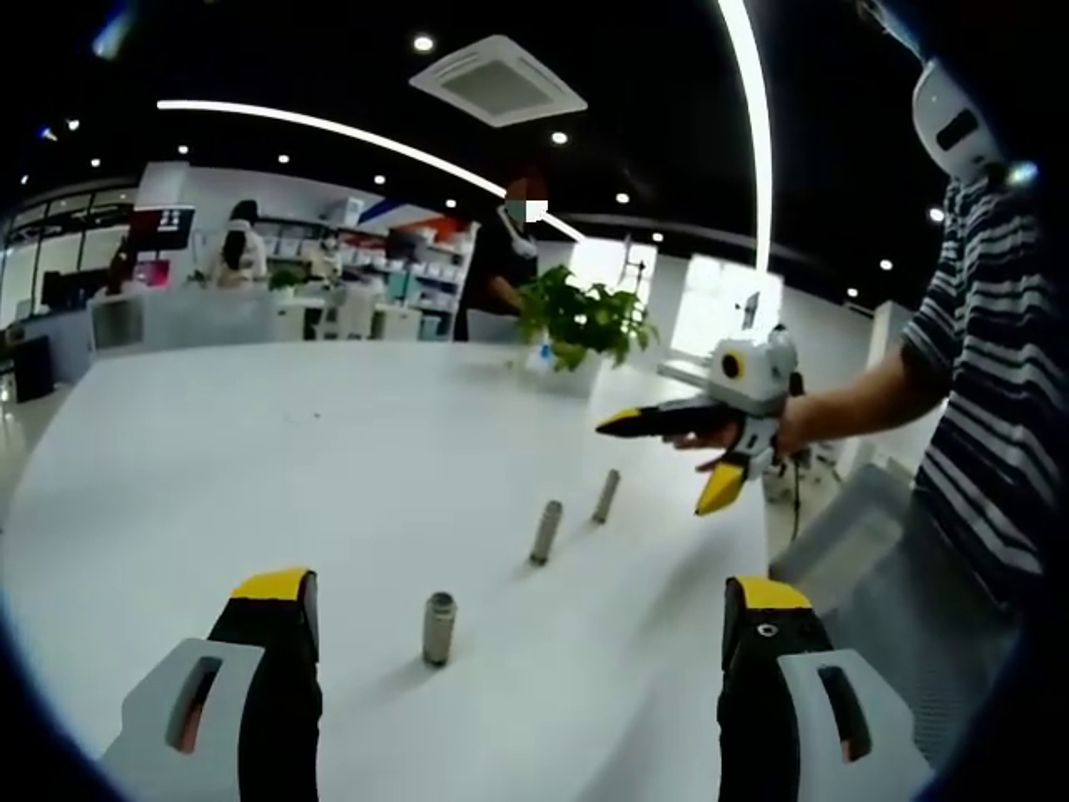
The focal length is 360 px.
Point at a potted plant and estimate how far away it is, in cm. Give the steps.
Position in the image: (573, 321)
Edges: (544, 347), (622, 291)
Span in pixels = √((622 - 544)² + (347 - 291)²) = 96 px
True span ≈ 24.6 cm
Distance = focal length · true span / span in pixels = 360 · 24.6 / 96 = 92.2 cm
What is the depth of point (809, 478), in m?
3.000
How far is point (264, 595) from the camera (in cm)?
6.8
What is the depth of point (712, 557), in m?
0.316
